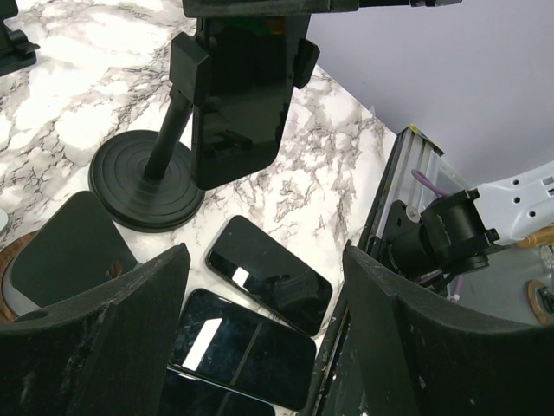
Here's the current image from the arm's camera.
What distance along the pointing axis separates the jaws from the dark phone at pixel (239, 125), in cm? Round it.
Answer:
Around 8 centimeters
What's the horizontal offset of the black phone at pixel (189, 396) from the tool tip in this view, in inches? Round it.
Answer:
Left 3 inches
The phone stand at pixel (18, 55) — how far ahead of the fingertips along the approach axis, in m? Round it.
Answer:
Around 0.25 meters
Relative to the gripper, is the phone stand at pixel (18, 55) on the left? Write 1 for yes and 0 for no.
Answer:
1
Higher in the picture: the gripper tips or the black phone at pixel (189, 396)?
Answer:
The gripper tips
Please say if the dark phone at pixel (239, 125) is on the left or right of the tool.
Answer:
Left
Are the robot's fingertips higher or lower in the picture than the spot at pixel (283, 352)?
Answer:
Higher
